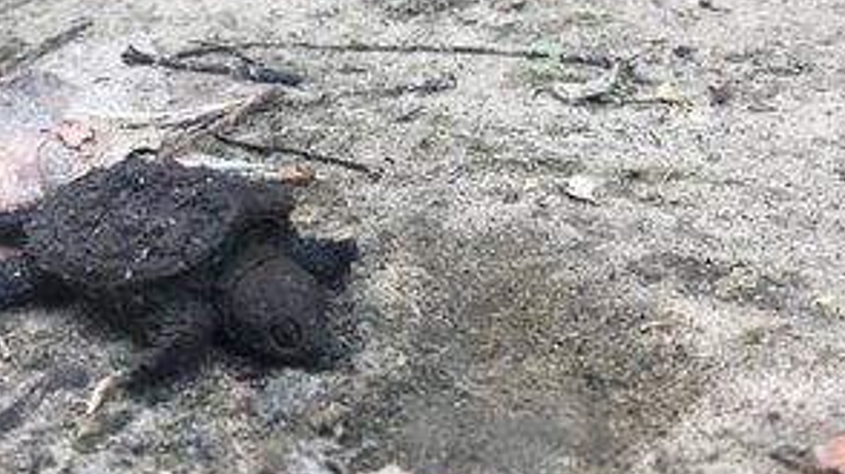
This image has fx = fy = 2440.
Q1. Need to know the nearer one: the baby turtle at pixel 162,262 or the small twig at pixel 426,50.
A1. baby turtle

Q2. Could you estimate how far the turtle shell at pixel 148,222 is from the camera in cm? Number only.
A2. 25.3

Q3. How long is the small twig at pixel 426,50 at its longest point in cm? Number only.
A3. 5.2

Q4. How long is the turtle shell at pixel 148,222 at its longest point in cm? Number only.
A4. 2.8

